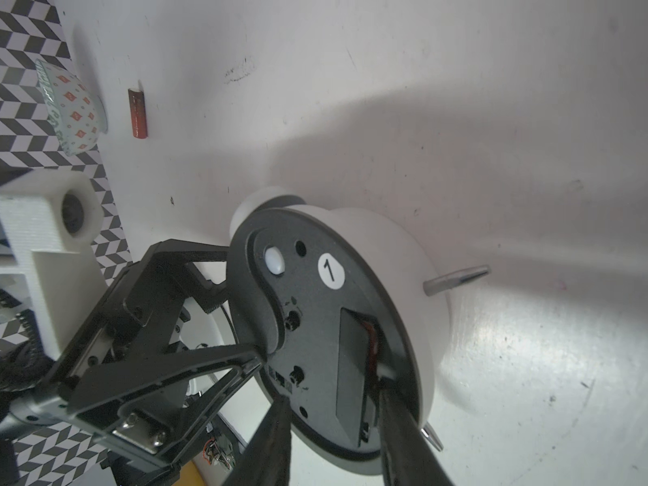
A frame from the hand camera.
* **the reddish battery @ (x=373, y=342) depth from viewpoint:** 9.2 centimetres
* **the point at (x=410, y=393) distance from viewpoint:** 8.6 centimetres
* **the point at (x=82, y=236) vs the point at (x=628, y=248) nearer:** the point at (x=628, y=248)
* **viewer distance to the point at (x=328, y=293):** 10.3 centimetres
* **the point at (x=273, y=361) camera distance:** 14.4 centimetres
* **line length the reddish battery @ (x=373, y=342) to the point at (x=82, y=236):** 15.0 centimetres
